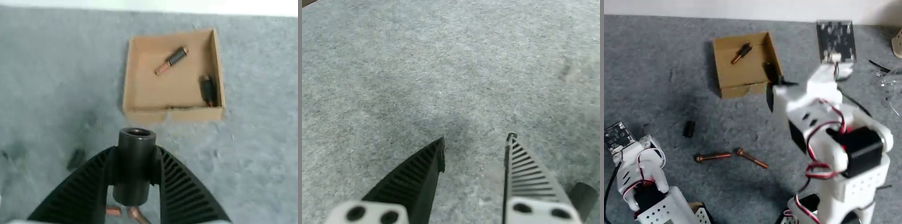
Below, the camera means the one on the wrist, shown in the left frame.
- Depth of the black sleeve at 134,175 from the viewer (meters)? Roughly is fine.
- Approx. 0.12 meters
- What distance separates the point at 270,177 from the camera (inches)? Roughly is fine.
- Approx. 13 inches
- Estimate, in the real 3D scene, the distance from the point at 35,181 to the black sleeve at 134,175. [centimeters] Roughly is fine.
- Approx. 34 centimeters
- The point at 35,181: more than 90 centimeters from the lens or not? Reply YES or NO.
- NO
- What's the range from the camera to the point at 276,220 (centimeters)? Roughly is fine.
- Approx. 31 centimeters
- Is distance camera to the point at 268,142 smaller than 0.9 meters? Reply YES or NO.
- YES
